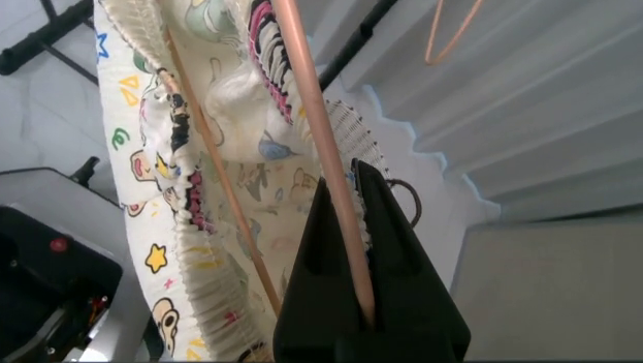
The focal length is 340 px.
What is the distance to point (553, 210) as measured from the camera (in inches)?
54.10

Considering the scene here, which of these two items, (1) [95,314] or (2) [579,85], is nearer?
(1) [95,314]

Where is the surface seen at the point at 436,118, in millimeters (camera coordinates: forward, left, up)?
(1363, -468, 258)

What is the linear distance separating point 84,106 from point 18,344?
640 millimetres

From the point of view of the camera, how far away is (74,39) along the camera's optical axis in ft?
3.28

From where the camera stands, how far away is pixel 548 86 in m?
1.04

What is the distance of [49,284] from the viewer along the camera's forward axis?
683 mm

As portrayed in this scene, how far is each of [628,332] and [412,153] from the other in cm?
89.9

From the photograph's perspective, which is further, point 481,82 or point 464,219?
point 464,219

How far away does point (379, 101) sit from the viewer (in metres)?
1.44

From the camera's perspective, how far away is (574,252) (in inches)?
42.97

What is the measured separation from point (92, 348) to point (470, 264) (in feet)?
4.25

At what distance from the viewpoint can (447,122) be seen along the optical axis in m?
1.34

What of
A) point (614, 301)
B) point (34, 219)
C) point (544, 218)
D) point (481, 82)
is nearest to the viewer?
point (34, 219)

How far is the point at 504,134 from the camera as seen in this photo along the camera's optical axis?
1264 mm

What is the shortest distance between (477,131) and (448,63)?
33.1 centimetres

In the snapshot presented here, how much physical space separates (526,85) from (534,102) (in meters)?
0.08

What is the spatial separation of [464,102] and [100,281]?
123.7 cm

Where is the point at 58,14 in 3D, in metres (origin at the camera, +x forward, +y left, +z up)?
(0.995, 0.801, 0.506)

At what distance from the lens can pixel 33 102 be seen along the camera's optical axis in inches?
36.12

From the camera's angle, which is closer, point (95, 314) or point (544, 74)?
point (95, 314)

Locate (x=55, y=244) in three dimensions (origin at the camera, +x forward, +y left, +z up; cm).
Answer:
(66.5, 53.9, -12.8)

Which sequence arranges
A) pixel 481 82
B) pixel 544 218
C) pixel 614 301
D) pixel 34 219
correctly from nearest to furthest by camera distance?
1. pixel 34 219
2. pixel 614 301
3. pixel 481 82
4. pixel 544 218
